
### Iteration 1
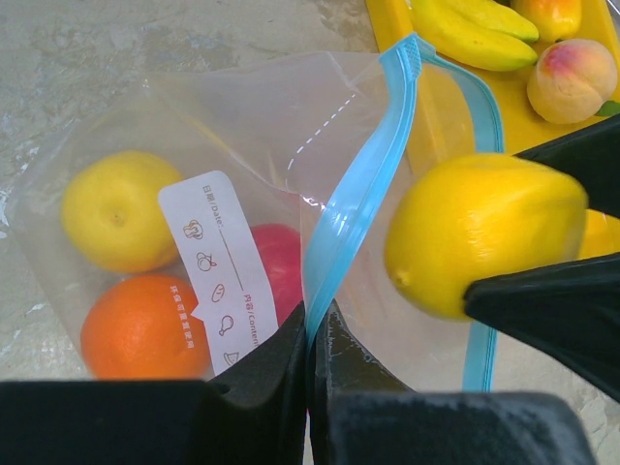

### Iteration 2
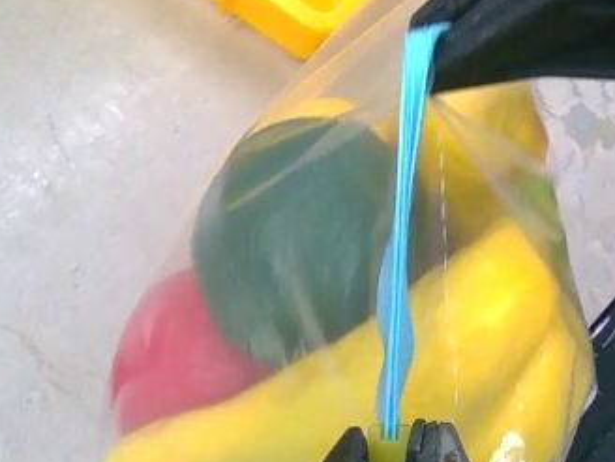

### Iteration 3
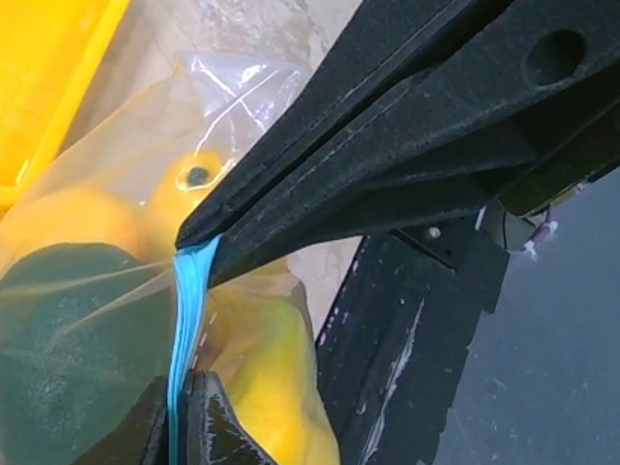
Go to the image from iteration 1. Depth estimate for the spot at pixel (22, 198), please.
11.4 in
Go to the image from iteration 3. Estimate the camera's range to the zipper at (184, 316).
5.1 in
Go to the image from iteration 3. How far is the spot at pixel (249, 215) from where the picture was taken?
5.2 in
